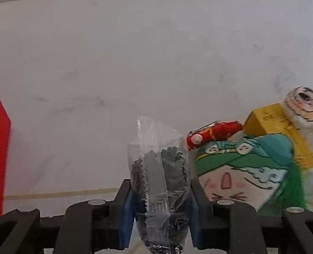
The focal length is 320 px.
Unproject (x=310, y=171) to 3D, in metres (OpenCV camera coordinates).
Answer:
(0.126, 0.037, 0.239)

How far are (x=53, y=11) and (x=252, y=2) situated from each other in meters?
0.287

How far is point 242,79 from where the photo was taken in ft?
1.109

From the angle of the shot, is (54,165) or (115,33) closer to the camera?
(54,165)

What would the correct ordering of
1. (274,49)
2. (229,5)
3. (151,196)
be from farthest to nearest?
(229,5), (274,49), (151,196)

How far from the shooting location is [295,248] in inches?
2.99

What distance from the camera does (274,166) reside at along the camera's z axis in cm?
20.8

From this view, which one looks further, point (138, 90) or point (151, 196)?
point (138, 90)

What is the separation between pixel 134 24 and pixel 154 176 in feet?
0.959

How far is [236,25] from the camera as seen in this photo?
0.396 meters

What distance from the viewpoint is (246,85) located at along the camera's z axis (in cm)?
33.2

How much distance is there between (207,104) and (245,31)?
0.465 feet

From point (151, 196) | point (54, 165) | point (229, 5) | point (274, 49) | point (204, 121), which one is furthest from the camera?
point (229, 5)

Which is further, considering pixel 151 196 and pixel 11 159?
pixel 11 159

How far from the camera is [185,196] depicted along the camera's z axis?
0.132 m

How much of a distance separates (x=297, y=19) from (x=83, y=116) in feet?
1.097

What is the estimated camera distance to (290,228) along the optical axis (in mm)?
84

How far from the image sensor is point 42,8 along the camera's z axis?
40.6 cm

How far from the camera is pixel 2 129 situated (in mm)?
257

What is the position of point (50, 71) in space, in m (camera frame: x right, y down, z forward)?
(-0.116, -0.059, 0.333)

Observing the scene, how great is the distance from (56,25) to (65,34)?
0.026 meters

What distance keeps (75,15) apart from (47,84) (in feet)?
0.414

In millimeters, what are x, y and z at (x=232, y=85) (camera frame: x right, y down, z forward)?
(80, -43, 331)
